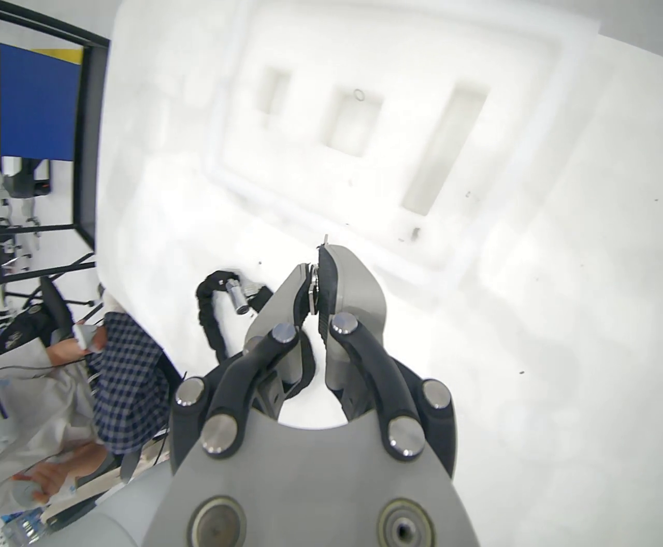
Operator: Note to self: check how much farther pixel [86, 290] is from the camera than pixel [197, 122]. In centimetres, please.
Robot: 167.8 centimetres
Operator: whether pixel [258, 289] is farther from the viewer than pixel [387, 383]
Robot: Yes
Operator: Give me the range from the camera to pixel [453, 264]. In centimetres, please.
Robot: 19.3 centimetres
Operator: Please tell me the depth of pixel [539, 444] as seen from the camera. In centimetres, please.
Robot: 21.0 centimetres
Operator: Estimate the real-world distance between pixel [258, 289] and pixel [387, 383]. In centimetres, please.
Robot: 28.4 centimetres
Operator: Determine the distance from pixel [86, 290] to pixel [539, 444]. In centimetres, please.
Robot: 287.0 centimetres
